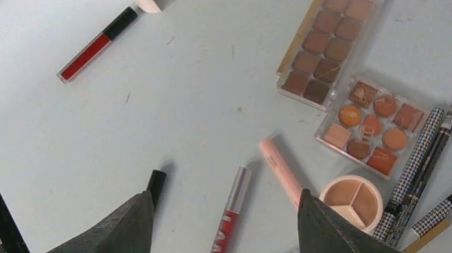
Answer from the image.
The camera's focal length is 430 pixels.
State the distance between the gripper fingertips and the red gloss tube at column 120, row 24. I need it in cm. 34.2cm.
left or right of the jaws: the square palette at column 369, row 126 Right.
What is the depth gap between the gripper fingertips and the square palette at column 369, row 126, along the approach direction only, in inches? 6.2in.
